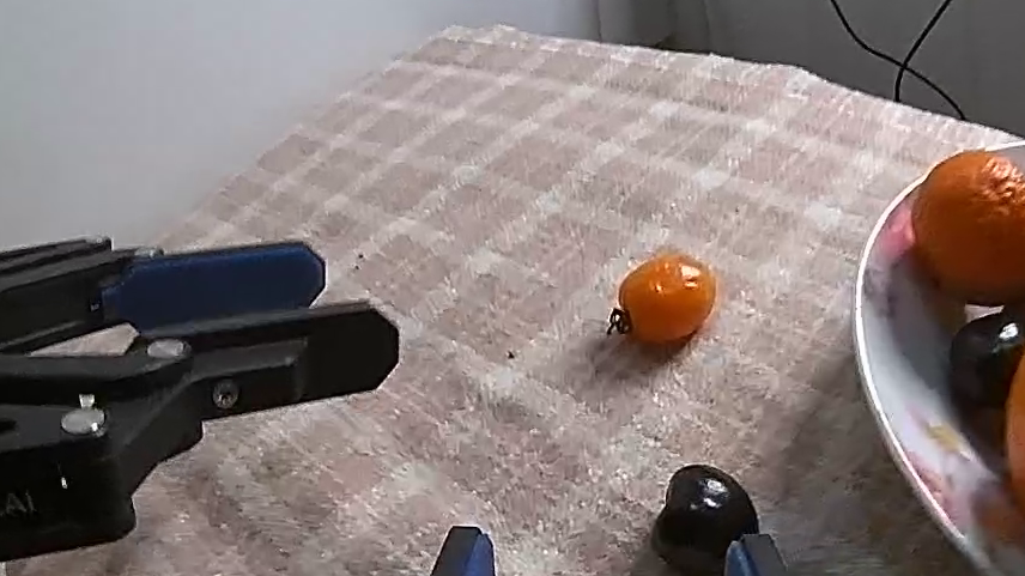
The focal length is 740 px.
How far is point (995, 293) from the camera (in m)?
0.162
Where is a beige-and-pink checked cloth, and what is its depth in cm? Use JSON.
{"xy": [475, 170], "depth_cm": 30.5}
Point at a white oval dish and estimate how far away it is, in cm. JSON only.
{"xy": [884, 326], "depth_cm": 16.7}
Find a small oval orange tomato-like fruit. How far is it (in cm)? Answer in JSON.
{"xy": [667, 297], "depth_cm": 20.7}
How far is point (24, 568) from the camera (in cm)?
19.6
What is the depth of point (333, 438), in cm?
21.5
